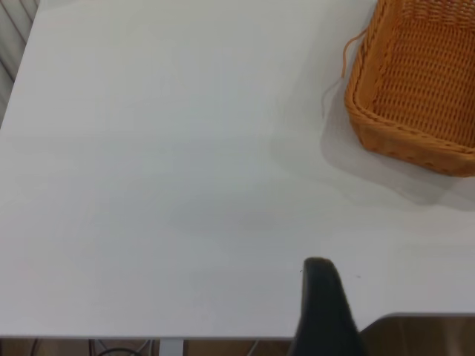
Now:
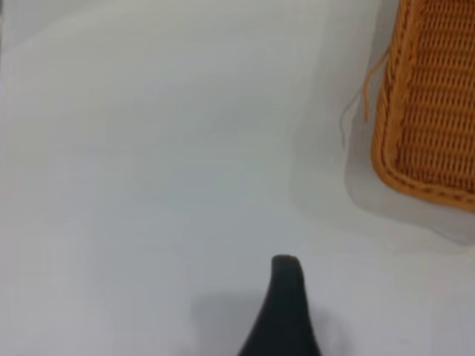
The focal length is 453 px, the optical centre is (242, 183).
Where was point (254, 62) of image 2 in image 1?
[253, 43]
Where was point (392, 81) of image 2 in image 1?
[367, 49]
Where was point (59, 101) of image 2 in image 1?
[77, 49]
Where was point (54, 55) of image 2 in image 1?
[80, 16]
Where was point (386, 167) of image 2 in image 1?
[356, 104]
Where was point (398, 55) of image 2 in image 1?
[374, 33]
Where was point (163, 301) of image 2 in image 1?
[140, 217]
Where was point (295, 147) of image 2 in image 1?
[279, 110]
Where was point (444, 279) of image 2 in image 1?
[399, 228]
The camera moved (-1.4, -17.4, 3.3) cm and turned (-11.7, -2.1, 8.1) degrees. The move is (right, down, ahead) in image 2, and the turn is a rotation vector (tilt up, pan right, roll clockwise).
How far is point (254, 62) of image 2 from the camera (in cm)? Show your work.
In image 1: (253, 43)
Lens distortion: small
Without the rotation = (253, 43) rotated by (11.7, 2.1, -8.1) degrees = (243, -68)
Parallax in y = -68 - 62 = -130 px
Pixels from centre = -68 - 183 = -251 px
Depth = (focal length × move down - pixels from centre × move ahead) / parallax = (453 × (-17.4) - (-251) × 3.3) / (-130) = (-7882.2 - (-828.3)) / (-130) = -7053.9 / (-130) = 54.3 cm
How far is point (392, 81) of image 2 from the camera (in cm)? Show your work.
In image 1: (367, 49)
Lens distortion: small
Without the rotation = (367, 49) rotated by (11.7, 2.1, -8.1) degrees = (368, -82)
Parallax in y = -82 - 81 = -163 px
Pixels from centre = -82 - 183 = -265 px
Depth = (focal length × move down - pixels from centre × move ahead) / parallax = (453 × (-17.4) - (-265) × 3.3) / (-163) = (-7882.2 - (-874.5)) / (-163) = -7007.7 / (-163) = 43.0 cm
